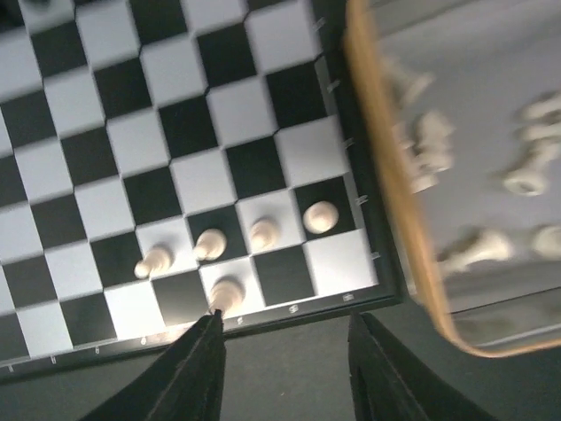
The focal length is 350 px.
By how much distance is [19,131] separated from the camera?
0.671 feet

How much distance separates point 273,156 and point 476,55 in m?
0.124

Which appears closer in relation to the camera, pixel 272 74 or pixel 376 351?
pixel 376 351

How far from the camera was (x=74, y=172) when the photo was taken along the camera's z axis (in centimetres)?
20.3

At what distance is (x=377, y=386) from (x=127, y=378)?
21.5cm

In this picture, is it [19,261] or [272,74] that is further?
[19,261]

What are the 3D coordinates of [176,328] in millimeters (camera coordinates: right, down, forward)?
(-62, 70, 205)

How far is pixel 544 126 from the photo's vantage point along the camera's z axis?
187mm

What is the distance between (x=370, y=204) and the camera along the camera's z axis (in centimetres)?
18.9

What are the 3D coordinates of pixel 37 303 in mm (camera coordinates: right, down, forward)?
(-152, 58, 213)

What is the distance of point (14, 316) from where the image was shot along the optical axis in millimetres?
216

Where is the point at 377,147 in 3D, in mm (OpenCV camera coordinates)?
(50, -33, 181)

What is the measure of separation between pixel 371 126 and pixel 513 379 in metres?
0.173

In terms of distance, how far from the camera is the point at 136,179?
0.654 feet

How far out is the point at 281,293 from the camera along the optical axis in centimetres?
19.7

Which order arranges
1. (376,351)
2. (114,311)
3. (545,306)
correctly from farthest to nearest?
(114,311)
(545,306)
(376,351)

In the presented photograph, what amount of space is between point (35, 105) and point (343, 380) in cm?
25.0

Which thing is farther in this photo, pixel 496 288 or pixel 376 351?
pixel 496 288

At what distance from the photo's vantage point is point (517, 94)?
7.43 inches

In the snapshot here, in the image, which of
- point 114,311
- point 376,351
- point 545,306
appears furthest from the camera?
point 114,311

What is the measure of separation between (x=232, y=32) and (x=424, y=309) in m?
0.192

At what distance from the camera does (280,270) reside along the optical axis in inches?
7.72

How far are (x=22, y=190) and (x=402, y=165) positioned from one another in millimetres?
218
